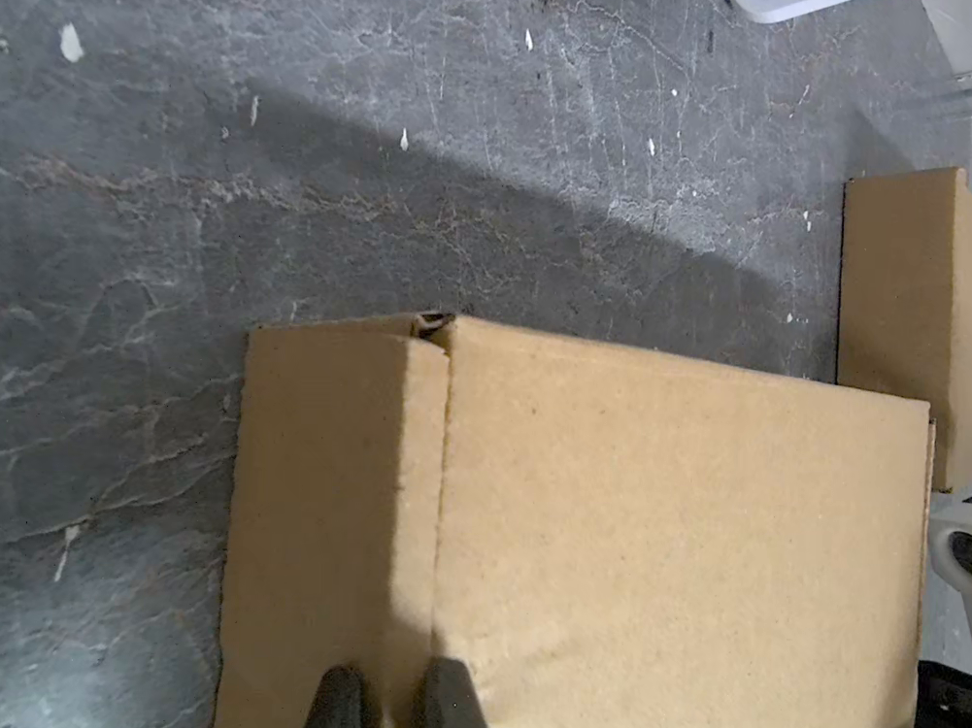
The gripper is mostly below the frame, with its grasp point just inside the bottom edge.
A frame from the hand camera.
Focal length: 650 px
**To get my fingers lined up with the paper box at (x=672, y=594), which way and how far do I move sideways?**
Right by 5.9 centimetres.

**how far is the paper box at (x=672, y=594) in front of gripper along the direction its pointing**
About 3.6 centimetres.

